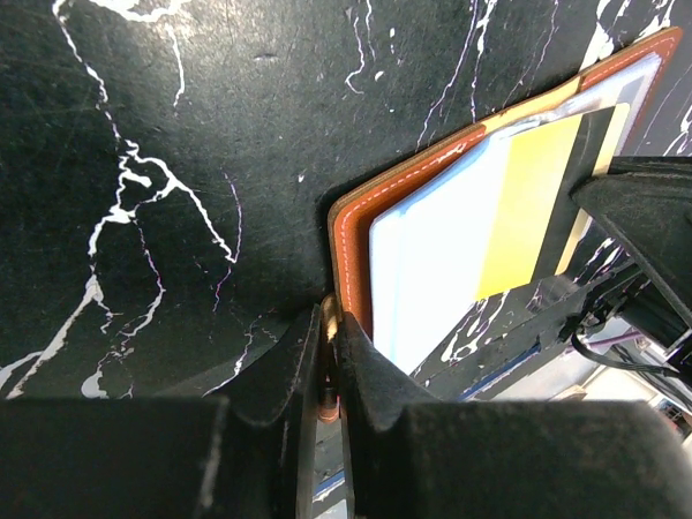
The estimated depth of pixel (47, 271) from the camera is 3.3 inches.
Compared with pixel (24, 36), pixel (611, 374) is farther from the lens by 29.0 inches.
Pixel (439, 362) has a depth from the camera of 10.3 inches.
The segment joining pixel (24, 36) and pixel (47, 271) has a length of 1.7 inches.
With pixel (272, 170) set to zero depth, pixel (256, 351) sits at 1.7 inches.
The z-distance from the camera to pixel (397, 393) is 3.2 inches.
A straight line from pixel (256, 351) to pixel (439, 362) would be 5.8 inches long.
